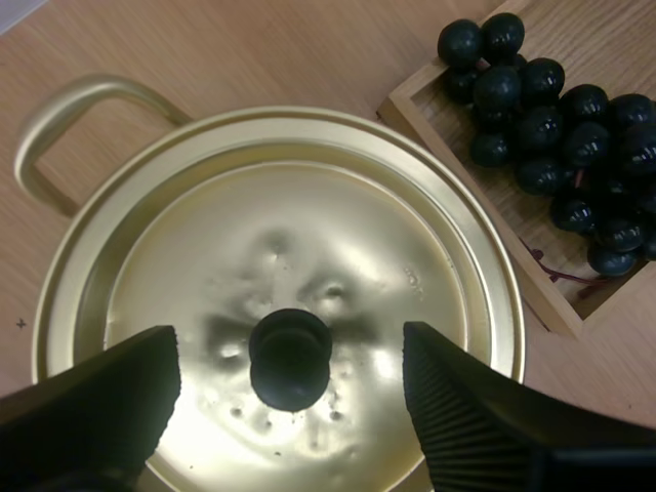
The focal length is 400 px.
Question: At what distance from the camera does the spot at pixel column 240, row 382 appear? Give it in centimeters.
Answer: Approx. 13.7 centimeters.

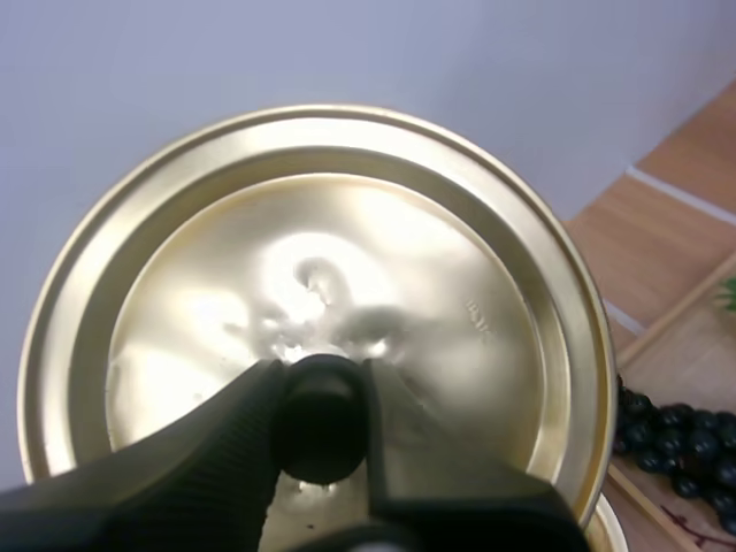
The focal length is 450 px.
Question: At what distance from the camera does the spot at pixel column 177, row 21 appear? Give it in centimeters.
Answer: Approx. 18.7 centimeters.

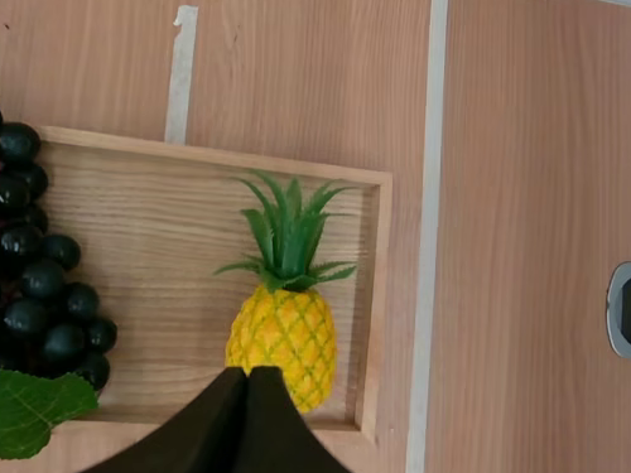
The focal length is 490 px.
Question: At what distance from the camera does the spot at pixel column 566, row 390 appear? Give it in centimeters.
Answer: Approx. 33.0 centimeters.

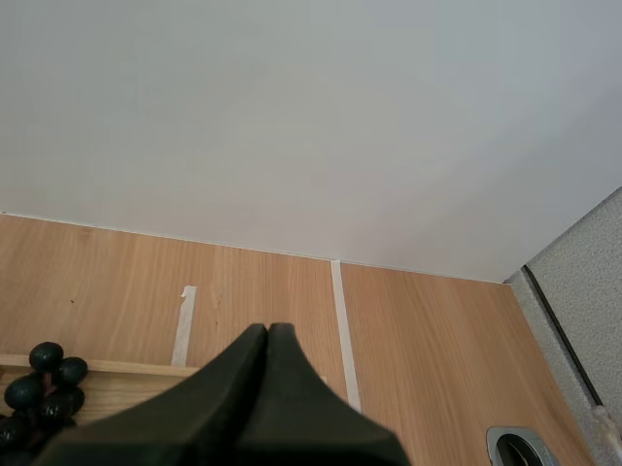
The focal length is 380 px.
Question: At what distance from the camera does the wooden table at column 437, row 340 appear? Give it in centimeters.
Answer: Approx. 43.4 centimeters.

